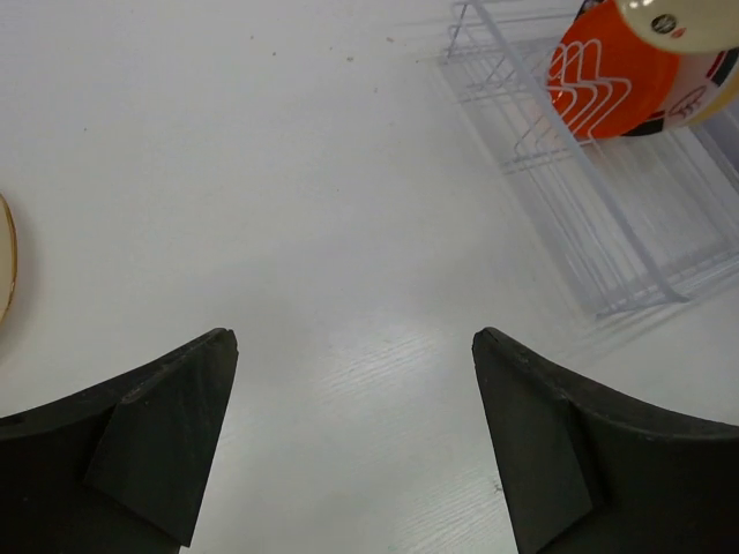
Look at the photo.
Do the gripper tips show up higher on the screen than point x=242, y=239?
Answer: No.
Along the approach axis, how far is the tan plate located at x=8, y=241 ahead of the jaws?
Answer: 15.6 centimeters.
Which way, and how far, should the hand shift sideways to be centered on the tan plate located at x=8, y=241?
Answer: 26.8 centimeters left.
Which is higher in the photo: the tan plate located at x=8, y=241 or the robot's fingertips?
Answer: The tan plate located at x=8, y=241.
